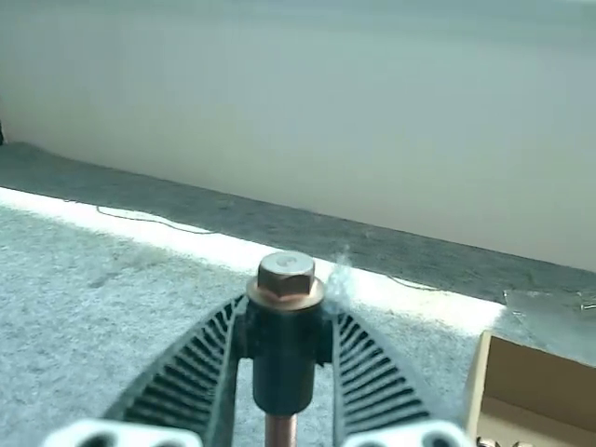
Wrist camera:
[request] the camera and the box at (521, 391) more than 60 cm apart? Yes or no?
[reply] no
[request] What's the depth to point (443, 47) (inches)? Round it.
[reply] Approximately 16 in.
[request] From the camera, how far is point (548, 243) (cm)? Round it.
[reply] About 44 cm.
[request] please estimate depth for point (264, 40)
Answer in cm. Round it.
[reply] It's roughly 46 cm from the lens.
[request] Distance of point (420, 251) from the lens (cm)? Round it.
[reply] It's 45 cm away.
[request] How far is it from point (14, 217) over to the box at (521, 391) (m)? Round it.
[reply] About 0.52 m apart.
